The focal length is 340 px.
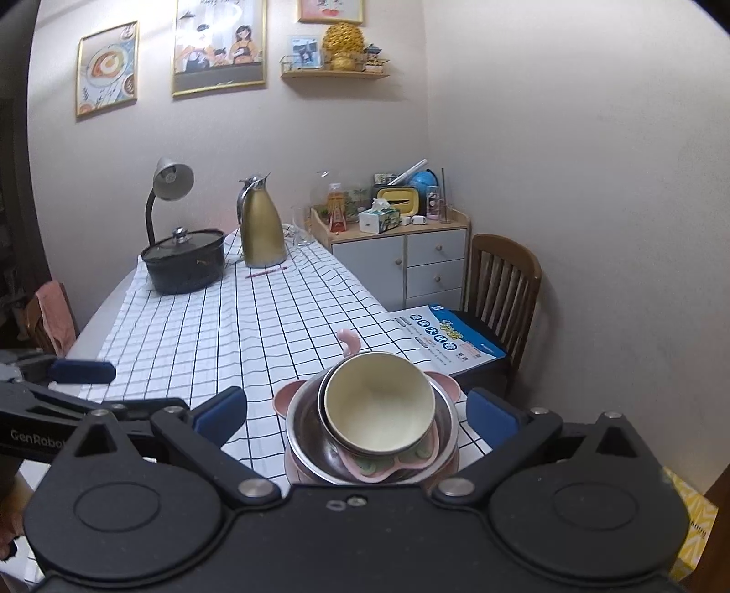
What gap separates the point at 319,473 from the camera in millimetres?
292

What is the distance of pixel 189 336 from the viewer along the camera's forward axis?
670 mm

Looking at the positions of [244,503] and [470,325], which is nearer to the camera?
[244,503]

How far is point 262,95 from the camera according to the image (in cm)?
114.3

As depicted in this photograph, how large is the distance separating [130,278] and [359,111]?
1170 millimetres

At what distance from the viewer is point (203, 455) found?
2.48 inches

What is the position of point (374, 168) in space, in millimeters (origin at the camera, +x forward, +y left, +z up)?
(1431, -67, 641)

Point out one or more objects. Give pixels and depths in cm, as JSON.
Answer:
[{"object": "steel bowl", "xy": [304, 428], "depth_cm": 33.7}, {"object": "blue booklet", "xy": [448, 340], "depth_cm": 114.2}, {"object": "cream bowl", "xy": [380, 407], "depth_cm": 34.0}]

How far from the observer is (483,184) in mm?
1190

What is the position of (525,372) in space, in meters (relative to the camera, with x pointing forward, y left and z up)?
(1.175, -0.638, -0.236)

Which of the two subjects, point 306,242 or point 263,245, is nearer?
point 263,245

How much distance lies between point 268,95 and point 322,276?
2.839ft

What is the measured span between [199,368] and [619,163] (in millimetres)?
1100

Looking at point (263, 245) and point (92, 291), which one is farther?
point (92, 291)

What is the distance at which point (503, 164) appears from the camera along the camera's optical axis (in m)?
1.057

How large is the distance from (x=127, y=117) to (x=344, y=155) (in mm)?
972

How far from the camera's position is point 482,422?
0.112 m

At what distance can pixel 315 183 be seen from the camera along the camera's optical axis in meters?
1.322
